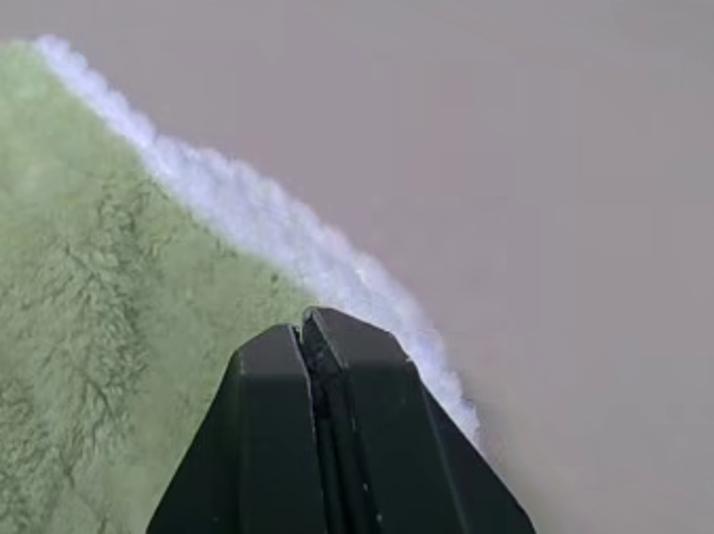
The spot at pixel 345,452 from the spot at pixel 214,431, distance in millimetres? Roughly is fine. Answer: I get 13 mm.
At what distance from the camera does the spot at pixel 214,431 appear in millimetres? Roughly is fine. Answer: 73 mm, roughly.
Q: distance between the spot at pixel 47,437 and the spot at pixel 360,446 in millimetres? Roughly is fine. Answer: ~56 mm
is the spot at pixel 47,437 behind the spot at pixel 429,402 depth-wise
True or false? Answer: true
